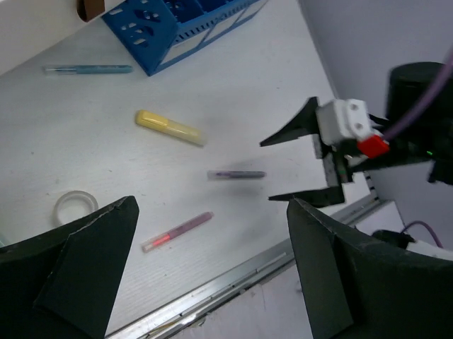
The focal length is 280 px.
Is the blue pen left or right of the gripper, and by how much in metres? -> 0.209 metres to the left
What's the range from the camera to the blue pen in metres? -> 0.385 metres
